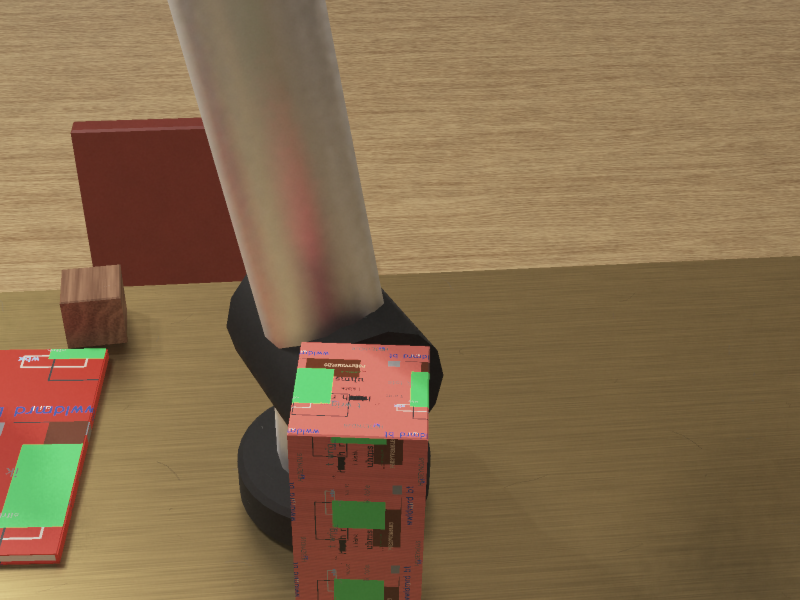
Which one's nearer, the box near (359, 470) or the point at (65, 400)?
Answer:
The nearer to the camera, of the box near (359, 470) and the point at (65, 400), is the box near (359, 470).
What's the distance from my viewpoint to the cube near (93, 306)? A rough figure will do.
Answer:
Measured from the camera, the cube near (93, 306) is 92 cm away.
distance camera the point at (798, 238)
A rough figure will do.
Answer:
From the viewpoint of this photo, the point at (798, 238) is 270 cm away.
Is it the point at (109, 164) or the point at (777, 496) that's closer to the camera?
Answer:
Looking at the point at (109, 164) and the point at (777, 496), the camera sits closer to the point at (777, 496).
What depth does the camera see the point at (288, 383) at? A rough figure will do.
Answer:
In this image, the depth of the point at (288, 383) is roughly 70 cm.
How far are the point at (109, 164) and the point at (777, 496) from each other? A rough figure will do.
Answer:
distance from the point at (109, 164) to the point at (777, 496) is roughly 157 cm
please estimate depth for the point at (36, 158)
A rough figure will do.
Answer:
The point at (36, 158) has a depth from the camera of 293 cm.
